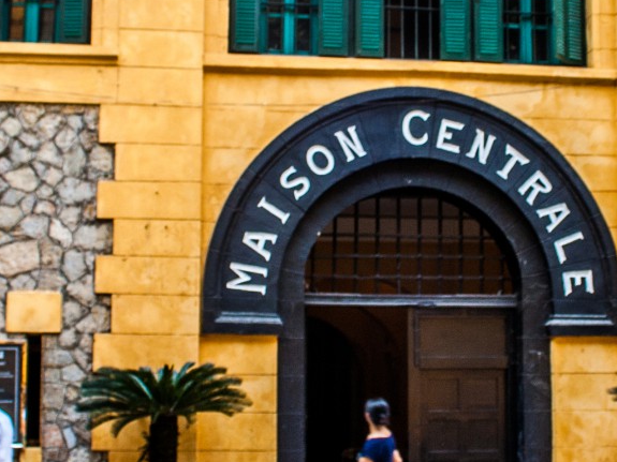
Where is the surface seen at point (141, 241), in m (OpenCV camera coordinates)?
(-1.70, 0.11, 13.46)

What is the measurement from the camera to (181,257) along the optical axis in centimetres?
1348

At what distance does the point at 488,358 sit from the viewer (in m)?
14.0

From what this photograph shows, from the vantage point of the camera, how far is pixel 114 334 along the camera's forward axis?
13352mm

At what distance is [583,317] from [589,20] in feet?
11.1

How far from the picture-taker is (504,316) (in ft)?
46.3

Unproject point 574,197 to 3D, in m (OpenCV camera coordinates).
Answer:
(2.89, -0.36, 14.02)

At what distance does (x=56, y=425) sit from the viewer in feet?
43.5

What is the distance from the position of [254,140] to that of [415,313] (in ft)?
8.25

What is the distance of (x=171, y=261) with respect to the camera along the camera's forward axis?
13477 mm

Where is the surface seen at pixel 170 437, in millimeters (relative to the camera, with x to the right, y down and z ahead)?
(-1297, 1951, 12433)

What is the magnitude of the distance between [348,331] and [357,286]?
677 cm

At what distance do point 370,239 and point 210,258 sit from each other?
2.19 metres

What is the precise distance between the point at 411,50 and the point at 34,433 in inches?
225

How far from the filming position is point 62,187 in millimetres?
13604

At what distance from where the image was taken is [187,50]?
1376cm

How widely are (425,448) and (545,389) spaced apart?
1424mm

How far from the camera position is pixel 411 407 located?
13.8m
